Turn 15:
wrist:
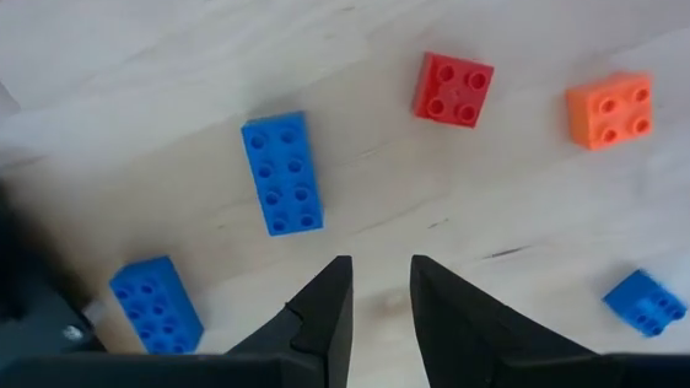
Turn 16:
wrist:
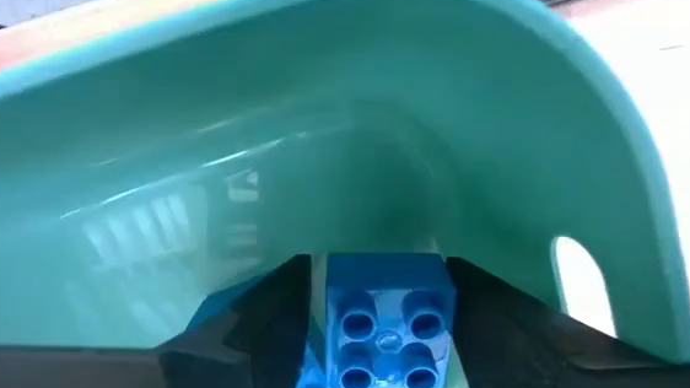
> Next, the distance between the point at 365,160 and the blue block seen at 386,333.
around 2.2 inches
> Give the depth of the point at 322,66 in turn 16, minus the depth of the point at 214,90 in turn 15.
-4.1 inches
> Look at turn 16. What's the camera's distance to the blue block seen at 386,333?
around 3.6 inches
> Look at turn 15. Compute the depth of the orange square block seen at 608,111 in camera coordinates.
around 8.3 inches
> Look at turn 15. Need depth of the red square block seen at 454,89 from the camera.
around 7.9 inches
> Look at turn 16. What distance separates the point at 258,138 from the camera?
around 4.9 inches
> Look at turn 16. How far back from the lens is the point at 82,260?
around 5.1 inches
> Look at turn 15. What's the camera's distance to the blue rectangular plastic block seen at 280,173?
around 8.5 inches
